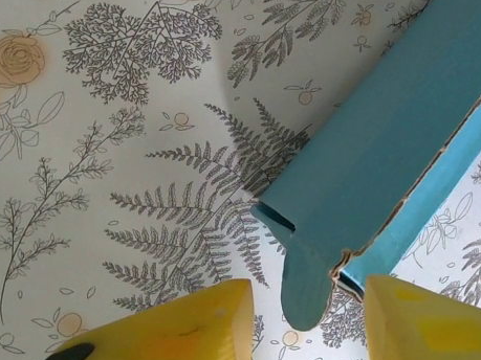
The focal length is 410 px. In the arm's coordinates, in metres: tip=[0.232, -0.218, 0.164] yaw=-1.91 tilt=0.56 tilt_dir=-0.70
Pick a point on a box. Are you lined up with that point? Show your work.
Box: pixel (413, 137)
Where the gripper would land: (252, 225)
Offset right in the picture ≈ 0.037 m
Offset up in the picture ≈ 0.040 m
Picture right, in the arm's axes = (cos(yaw), sin(yaw)) = (cos(-1.91), sin(-1.91)) = (-0.333, -0.943)
Picture up, in the arm's axes = (-sin(yaw), cos(yaw)) = (0.943, -0.333)
Move = offset right × picture right + offset up × picture up = 0.037 × (-0.333, -0.943) + 0.040 × (0.943, -0.333) = (0.025, -0.048) m
New position = tip + move = (0.232, -0.218) + (0.025, -0.048) = (0.257, -0.266) m
Distance to move = √(0.025² + (-0.048)²) = 0.054 m
Lined up (within 0.02 m)? 0.054 ≥ 0.02, so no
